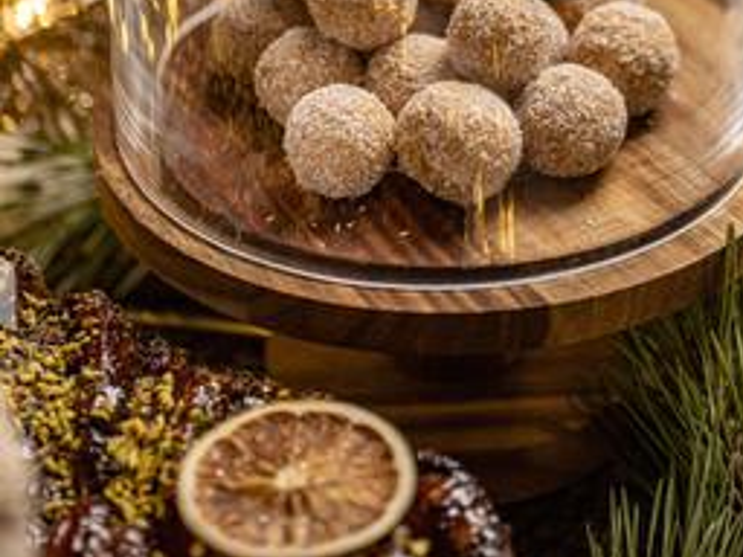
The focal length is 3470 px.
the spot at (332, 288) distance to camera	0.874 meters.
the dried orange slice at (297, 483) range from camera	0.799 meters.
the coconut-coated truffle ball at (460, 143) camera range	0.884 meters.
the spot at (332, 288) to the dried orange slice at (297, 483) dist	0.084 meters.
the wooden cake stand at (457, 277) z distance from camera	0.876 meters.
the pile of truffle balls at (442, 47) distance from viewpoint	0.918 meters.
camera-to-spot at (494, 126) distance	0.887 meters.
